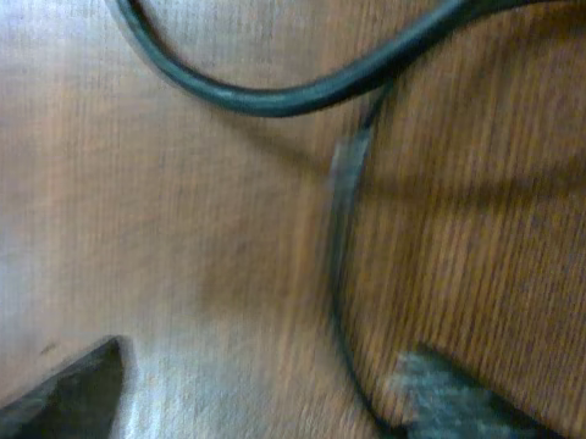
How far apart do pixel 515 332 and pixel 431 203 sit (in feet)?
0.13

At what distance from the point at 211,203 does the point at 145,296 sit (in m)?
0.04

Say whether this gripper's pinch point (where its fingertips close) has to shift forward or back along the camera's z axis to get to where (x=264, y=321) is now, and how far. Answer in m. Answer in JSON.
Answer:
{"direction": "forward", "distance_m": 0.022}

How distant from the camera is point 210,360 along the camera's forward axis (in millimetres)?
121

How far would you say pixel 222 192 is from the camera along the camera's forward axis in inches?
4.54

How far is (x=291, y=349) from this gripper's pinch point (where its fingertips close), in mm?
22

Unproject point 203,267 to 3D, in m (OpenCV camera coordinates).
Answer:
(-0.027, 0.015, 0.119)

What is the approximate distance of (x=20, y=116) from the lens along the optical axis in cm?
12.4

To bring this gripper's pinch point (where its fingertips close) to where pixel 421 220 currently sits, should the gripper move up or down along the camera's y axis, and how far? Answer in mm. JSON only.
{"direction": "up", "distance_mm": 34}

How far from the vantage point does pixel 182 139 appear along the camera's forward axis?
0.379 ft

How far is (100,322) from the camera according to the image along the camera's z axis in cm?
12.6

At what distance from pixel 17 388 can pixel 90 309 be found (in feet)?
0.14

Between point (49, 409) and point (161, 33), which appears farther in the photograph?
point (161, 33)

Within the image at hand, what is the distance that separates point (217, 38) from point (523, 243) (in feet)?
0.33

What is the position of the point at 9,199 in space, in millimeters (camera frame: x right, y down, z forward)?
(-95, -7, 127)

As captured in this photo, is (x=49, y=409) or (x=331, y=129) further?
(x=331, y=129)

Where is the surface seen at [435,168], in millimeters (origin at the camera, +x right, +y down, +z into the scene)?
(37, -13, 105)

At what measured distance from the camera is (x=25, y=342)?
0.433 ft

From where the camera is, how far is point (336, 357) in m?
0.12

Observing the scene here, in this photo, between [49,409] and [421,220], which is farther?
[421,220]

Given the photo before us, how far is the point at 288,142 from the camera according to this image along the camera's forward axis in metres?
0.11

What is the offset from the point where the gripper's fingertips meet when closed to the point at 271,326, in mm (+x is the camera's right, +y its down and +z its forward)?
(-2, -2, 22)

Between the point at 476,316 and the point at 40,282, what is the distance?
0.14 metres

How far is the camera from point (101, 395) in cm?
8.0

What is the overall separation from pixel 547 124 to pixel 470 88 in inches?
0.81
